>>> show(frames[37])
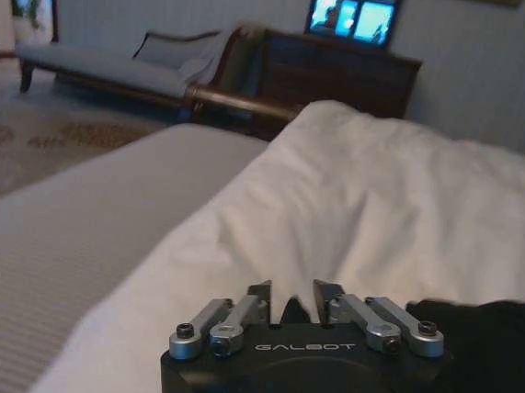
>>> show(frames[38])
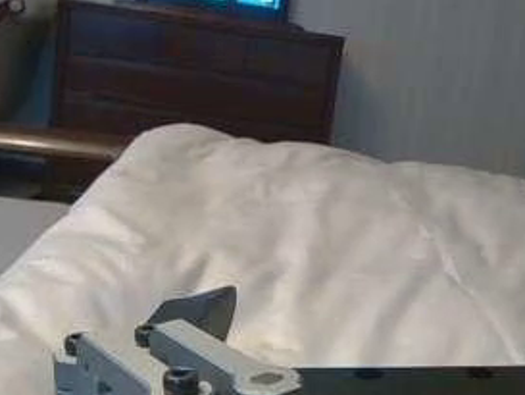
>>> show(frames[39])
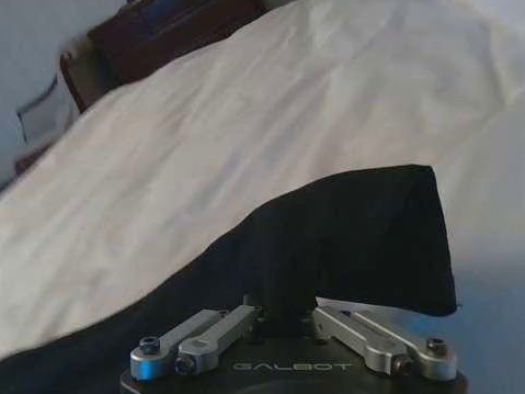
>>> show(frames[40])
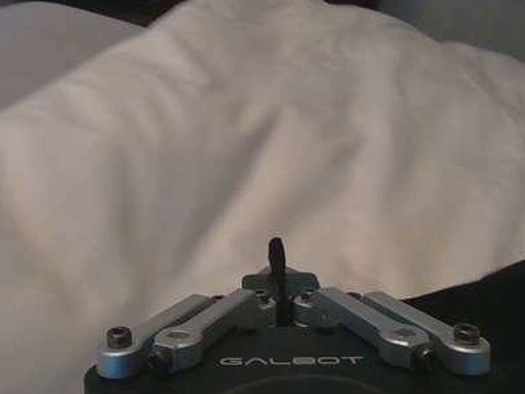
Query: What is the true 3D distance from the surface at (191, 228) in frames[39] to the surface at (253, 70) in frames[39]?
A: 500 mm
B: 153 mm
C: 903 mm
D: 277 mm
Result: A
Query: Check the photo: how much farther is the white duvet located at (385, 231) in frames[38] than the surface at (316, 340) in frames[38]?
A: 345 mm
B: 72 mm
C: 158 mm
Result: A
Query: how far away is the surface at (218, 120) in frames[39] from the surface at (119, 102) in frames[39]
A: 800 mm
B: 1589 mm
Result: A
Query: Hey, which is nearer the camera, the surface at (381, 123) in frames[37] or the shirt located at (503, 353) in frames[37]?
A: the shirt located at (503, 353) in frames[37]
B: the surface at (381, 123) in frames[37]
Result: A
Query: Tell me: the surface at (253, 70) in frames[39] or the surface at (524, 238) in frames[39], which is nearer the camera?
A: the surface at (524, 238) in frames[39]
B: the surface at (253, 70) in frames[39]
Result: A
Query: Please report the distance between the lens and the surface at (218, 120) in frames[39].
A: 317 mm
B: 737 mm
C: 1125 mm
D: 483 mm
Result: B
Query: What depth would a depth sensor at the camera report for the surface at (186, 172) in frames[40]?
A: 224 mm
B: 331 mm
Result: B
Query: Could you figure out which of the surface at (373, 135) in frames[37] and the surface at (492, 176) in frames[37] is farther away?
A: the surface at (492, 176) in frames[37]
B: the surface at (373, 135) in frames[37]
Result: B
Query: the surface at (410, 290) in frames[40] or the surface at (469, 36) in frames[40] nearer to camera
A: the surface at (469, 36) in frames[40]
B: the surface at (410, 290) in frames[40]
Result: B
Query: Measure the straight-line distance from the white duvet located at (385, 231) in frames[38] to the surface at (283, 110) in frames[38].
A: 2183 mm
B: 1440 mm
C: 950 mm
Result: A
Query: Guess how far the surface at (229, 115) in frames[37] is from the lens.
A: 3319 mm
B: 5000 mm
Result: A
